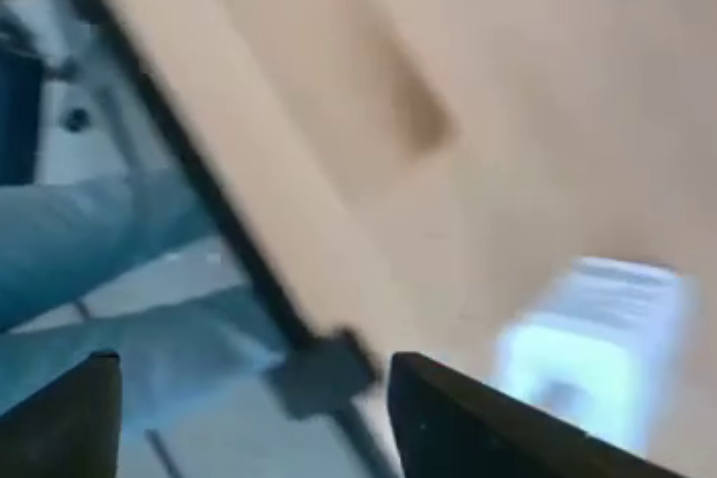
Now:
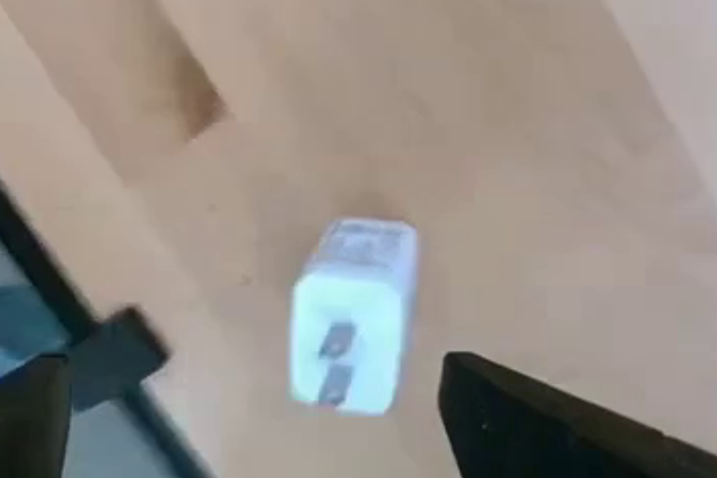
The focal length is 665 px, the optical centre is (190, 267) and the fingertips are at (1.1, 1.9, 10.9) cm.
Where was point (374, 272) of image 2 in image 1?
[610, 332]
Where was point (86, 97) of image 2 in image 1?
[311, 115]
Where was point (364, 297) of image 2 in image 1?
[594, 358]
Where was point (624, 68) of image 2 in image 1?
out of view
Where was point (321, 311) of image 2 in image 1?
[538, 368]
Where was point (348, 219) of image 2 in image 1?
[595, 259]
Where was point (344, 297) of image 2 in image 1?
[568, 356]
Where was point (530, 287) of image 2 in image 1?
out of view
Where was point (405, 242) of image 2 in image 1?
[666, 293]
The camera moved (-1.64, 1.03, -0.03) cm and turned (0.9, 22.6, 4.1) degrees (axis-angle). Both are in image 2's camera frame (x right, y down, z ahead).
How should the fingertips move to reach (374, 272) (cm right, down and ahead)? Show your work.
Match in image 1: (610, 332)
Lens distortion: small
Corrected for the turn = (610, 332) rotated by (-0.9, -22.6, -4.1) degrees = (307, 315)
Shift in x = 307 - 374 = -67 px
Pixels from centre = 307 - 190 = 117 px
Depth = (focal length * move right - pixels from centre * move ahead) / shift = (665 * (-1.64) - 117 * (-0.03)) / (-67) = (-1090.6 - (-3.51)) / (-67) = -1087.09 / (-67) = 16.2 cm
Right of the camera = (x - centre x) * depth / focal length = (374 - 190) * 16.2 / 665 = 4.5 cm
Down from the camera = (y - centre y) * depth / focal length = (272 - 267) * 16.2 / 665 = 0.1 cm
From the fingertips = (right, down, depth) - fingertips = (4.5, 0.1, 16.2) - (1.1, 1.9, 10.9) = (3.4, -1.8, 5.3) cm
Would the fingertips close on that exact spot? no
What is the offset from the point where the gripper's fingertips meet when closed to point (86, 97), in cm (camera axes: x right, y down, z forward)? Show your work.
Match in image 1: (311, 115)
Lens distortion: small
Corrected for the turn = (311, 115) rotated by (-0.9, -22.6, -4.1) degrees = (34, 126)
Shift in x = 34 - 86 = -52 px
Pixels from centre = 34 - 190 = -156 px
Depth = (focal length * move right - pixels from centre * move ahead) / shift = (665 * (-1.64) - (-156) * (-0.03)) / (-52) = (-1090.6 - 4.68) / (-52) = -1095.28 / (-52) = 21.1 cm
Right of the camera = (x - centre x) * depth / focal length = (86 - 190) * 21.1 / 665 = -3.3 cm
Down from the camera = (y - centre y) * depth / focal length = (97 - 267) * 21.1 / 665 = -5.4 cm
From the fingertips = (right, down, depth) - fingertips = (-3.3, -5.4, 21.1) - (1.1, 1.9, 10.9) = (-4.4, -7.3, 10.2) cm
Would the fingertips close on that exact spot? no
